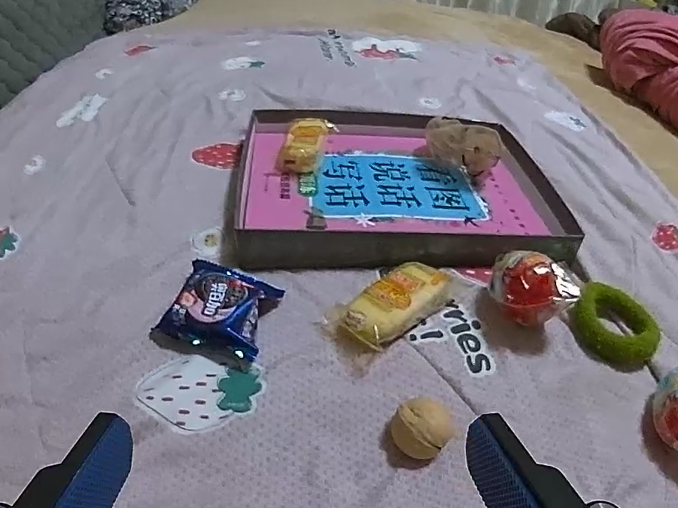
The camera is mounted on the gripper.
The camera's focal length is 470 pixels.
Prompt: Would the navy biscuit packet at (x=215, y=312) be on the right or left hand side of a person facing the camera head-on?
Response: Right

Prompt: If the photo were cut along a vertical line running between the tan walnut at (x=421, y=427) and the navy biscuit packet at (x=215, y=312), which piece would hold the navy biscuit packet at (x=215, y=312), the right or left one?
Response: Left

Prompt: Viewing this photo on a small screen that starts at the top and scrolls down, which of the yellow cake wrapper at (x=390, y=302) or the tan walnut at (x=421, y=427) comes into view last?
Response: The tan walnut

